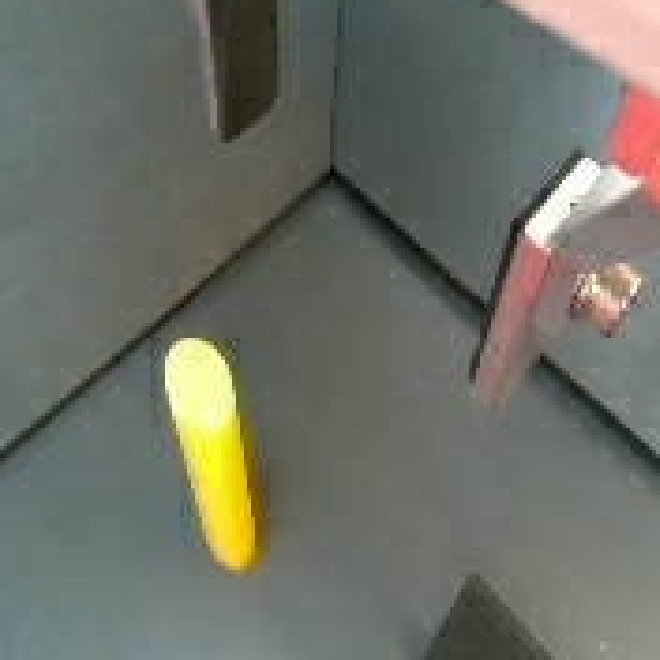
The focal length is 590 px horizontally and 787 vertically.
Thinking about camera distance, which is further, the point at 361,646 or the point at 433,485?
the point at 433,485

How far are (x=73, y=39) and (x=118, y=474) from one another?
0.588ft

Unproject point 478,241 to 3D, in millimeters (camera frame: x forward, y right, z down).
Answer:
(359, 90, -40)

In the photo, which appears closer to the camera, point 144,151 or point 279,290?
point 144,151

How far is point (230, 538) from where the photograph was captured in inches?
10.41

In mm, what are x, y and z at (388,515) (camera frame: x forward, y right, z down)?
(302, 30, 72)

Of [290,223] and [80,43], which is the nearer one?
[80,43]

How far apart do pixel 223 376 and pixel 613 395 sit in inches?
8.61

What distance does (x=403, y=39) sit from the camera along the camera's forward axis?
1.278 feet

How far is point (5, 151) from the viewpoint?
0.992 ft

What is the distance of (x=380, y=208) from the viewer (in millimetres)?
394

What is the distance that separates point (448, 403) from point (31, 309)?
232 mm

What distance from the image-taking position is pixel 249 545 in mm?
278

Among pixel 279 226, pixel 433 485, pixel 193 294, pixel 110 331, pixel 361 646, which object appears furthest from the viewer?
pixel 279 226

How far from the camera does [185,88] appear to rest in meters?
0.354

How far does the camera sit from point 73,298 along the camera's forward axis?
32.3 centimetres

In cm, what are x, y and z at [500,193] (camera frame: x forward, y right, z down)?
(35.3, 10.2, -6.1)

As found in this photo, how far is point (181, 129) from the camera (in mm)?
353

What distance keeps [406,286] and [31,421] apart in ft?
0.743

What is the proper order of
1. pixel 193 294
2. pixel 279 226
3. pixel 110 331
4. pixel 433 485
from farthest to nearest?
pixel 279 226 > pixel 193 294 > pixel 110 331 > pixel 433 485

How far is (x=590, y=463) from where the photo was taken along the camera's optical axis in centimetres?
31.8

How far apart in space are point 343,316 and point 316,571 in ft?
0.400

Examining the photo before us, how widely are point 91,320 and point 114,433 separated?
5.0 cm
